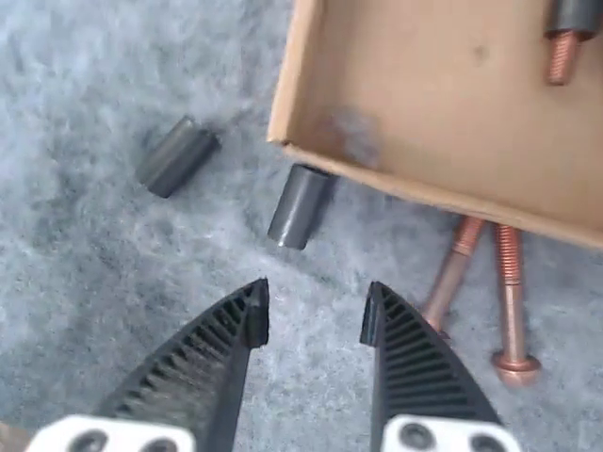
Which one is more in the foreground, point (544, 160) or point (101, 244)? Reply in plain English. I'd say point (544, 160).
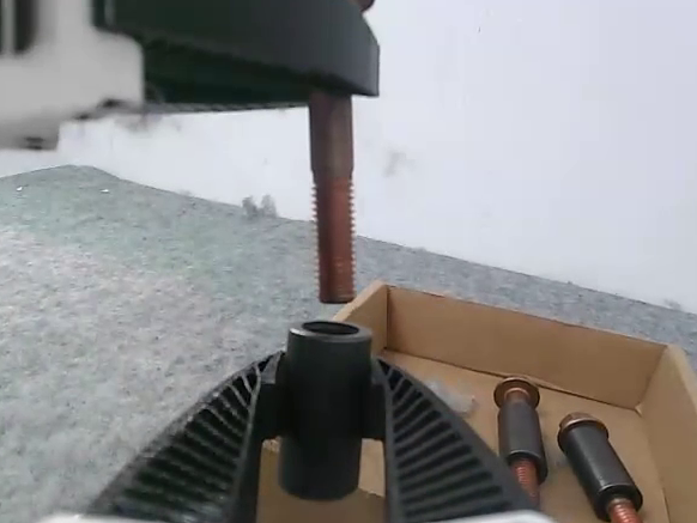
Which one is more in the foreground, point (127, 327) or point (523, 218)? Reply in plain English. I'd say point (127, 327).
